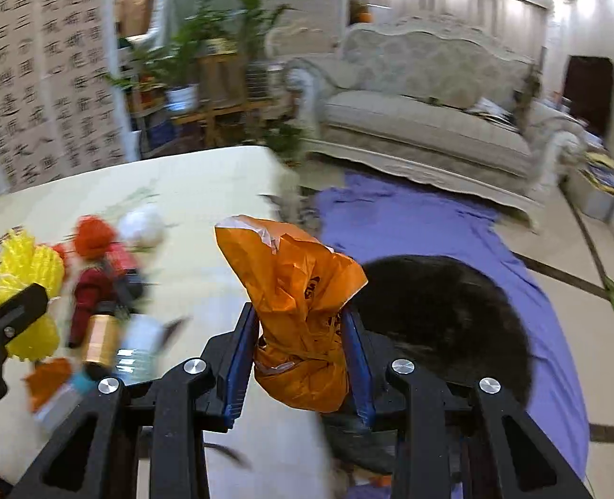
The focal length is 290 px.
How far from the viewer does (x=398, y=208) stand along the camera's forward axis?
145.3 cm

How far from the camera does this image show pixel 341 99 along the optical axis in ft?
5.060

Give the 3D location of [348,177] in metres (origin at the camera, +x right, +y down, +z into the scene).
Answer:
(0.255, -0.436, 1.722)

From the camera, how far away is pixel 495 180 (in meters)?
1.337

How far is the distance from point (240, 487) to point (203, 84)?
157.0cm

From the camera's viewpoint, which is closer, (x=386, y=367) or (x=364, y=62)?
(x=386, y=367)

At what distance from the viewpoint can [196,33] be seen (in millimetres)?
1074

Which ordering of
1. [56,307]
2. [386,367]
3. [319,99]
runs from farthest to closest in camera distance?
1. [319,99]
2. [56,307]
3. [386,367]

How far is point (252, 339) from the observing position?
0.101 m

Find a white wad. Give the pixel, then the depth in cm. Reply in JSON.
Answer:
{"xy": [140, 225], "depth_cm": 25.8}

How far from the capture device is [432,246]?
123.0 centimetres

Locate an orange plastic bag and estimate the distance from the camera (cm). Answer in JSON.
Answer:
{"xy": [300, 307], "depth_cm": 10.0}

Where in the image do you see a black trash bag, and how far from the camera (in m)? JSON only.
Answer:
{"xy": [442, 307], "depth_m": 0.369}

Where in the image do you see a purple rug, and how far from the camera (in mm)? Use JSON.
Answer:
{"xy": [419, 227], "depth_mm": 1332}

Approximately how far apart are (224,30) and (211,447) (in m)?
1.613

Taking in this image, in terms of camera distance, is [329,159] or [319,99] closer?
[319,99]

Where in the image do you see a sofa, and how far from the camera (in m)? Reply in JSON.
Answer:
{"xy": [419, 118], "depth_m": 1.372}

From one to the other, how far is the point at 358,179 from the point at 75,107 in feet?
5.011

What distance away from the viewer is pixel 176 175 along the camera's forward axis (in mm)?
406

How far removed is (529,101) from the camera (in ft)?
4.207

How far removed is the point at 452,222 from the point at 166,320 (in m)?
1.453

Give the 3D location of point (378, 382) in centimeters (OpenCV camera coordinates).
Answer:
(2.0, 3.8, 7.5)

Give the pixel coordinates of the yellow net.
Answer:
[27, 275]
